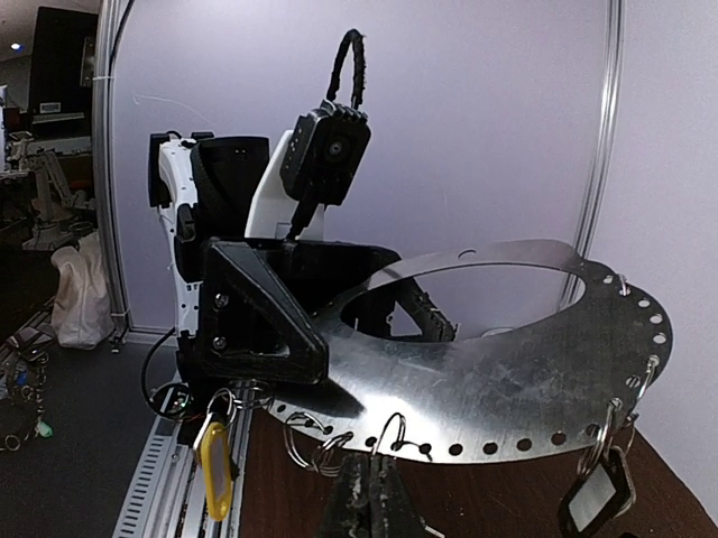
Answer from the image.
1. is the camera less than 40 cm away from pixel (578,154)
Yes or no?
no
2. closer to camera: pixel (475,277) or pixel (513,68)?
pixel (513,68)
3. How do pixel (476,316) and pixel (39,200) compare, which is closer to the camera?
pixel (476,316)
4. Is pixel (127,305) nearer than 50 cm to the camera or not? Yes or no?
no
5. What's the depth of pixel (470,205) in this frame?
73.1 cm
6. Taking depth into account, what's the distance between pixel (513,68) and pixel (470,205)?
29.0 cm
